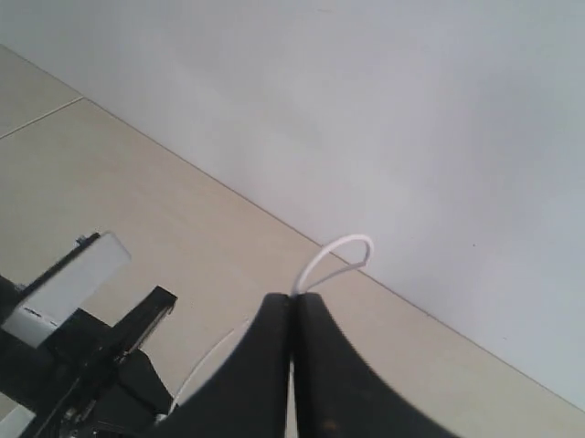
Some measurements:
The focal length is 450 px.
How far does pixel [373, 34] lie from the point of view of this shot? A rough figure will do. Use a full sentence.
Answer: The image puts pixel [373, 34] at a depth of 446mm.
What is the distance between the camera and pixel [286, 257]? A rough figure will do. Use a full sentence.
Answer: Along the camera's viewing axis, pixel [286, 257] is 691mm out.
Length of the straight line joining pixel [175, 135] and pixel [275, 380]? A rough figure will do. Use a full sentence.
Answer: The actual distance between pixel [175, 135] and pixel [275, 380] is close to 745mm.
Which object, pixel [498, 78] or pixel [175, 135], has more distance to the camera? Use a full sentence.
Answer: Of the two, pixel [498, 78] and pixel [175, 135], the farther is pixel [175, 135].
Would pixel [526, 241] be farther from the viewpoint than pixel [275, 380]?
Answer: Yes.
